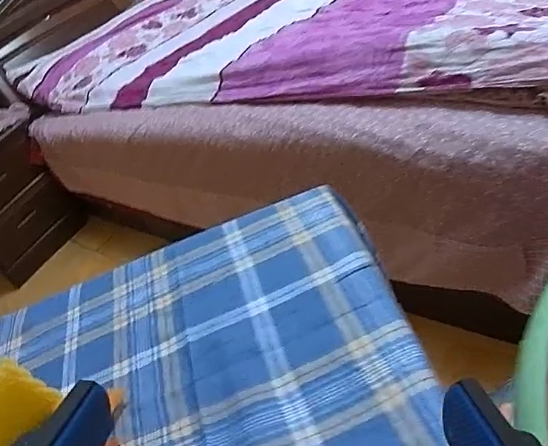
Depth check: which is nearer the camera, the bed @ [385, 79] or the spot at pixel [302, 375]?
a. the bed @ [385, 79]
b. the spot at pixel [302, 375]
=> b.
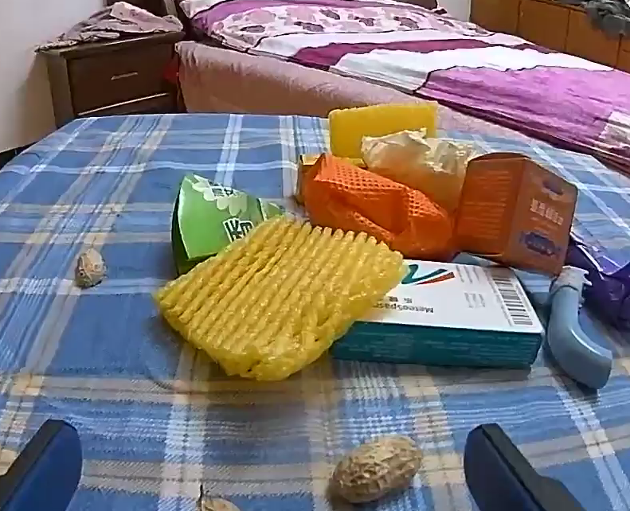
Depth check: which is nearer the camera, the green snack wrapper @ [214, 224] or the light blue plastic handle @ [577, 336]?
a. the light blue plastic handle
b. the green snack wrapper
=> a.
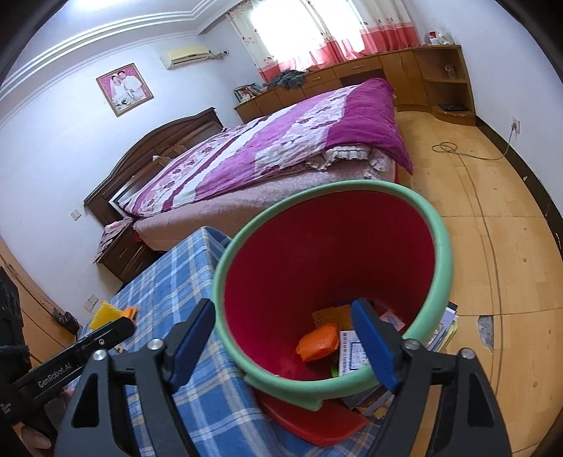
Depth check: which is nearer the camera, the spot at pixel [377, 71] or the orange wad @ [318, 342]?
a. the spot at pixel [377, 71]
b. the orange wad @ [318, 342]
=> b.
